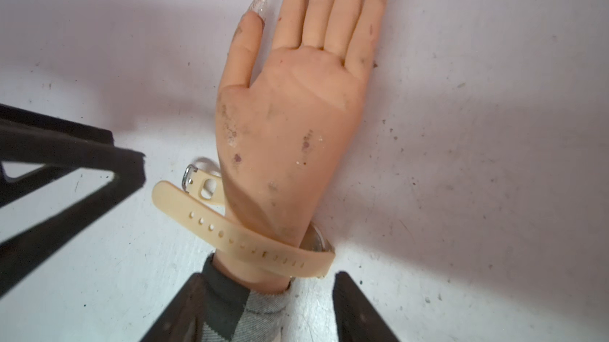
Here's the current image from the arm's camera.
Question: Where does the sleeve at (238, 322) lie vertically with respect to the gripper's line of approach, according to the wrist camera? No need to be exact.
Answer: down by 43 mm

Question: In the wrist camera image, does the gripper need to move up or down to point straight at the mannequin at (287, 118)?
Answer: up

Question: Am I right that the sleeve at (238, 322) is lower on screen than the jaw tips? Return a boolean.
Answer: true

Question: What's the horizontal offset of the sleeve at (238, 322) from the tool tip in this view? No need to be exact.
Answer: left by 19 mm

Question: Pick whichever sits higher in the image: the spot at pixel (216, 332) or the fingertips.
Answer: the fingertips

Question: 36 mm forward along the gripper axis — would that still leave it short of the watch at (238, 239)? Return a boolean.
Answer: false

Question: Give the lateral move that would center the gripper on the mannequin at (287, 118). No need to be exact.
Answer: right by 5 mm

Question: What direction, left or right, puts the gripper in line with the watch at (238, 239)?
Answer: left

